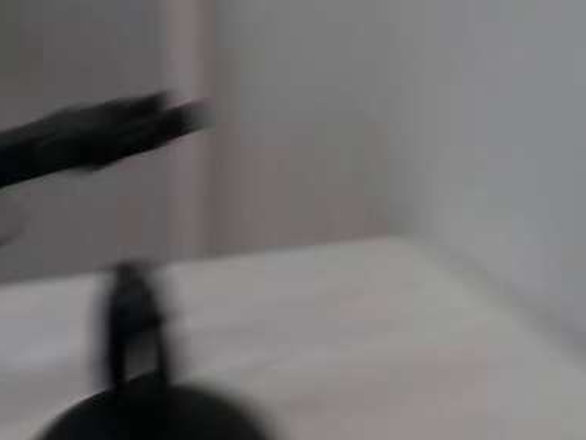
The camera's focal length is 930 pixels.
Can you tell me which is farther away, the pale wall seen at x=535, y=84 or the point at x=170, y=170?
[A] the pale wall seen at x=535, y=84 [B] the point at x=170, y=170
Answer:
B
Need to know the nearer one: the point at x=353, y=375 or the point at x=421, y=165.
[A] the point at x=353, y=375 [B] the point at x=421, y=165
Answer:
A
What is the depth value of the point at x=463, y=362?
[A] 2.129 meters [B] 0.669 meters [C] 1.194 meters [D] 3.798 meters
Answer:
B
What is the range offset of the point at x=278, y=155 behind the point at x=16, y=314?
[A] 0.672 meters [B] 1.718 meters [C] 1.074 meters [D] 0.420 meters
Answer:
D
Estimate the distance from the camera to the point at x=101, y=37.
[A] 1.508 meters [B] 0.911 meters [C] 2.496 meters [D] 4.131 meters
Answer:
A
